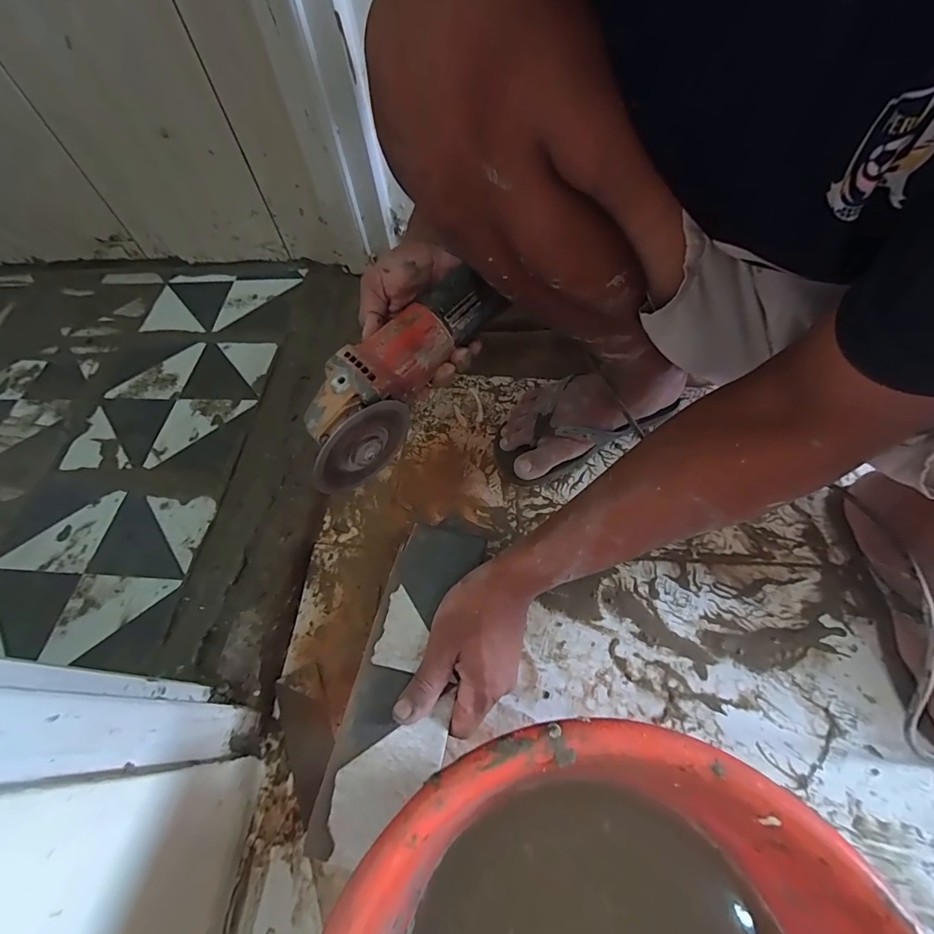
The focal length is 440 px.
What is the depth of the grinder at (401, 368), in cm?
39.0
